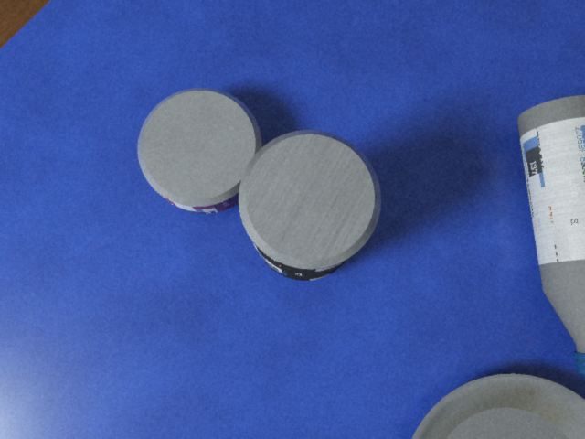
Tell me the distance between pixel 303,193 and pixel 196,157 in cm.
11.1
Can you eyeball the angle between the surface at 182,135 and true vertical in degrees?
90
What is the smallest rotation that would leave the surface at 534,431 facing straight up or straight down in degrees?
0
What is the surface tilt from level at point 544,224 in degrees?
77
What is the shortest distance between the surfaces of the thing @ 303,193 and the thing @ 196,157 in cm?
1.0
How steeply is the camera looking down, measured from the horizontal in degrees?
80
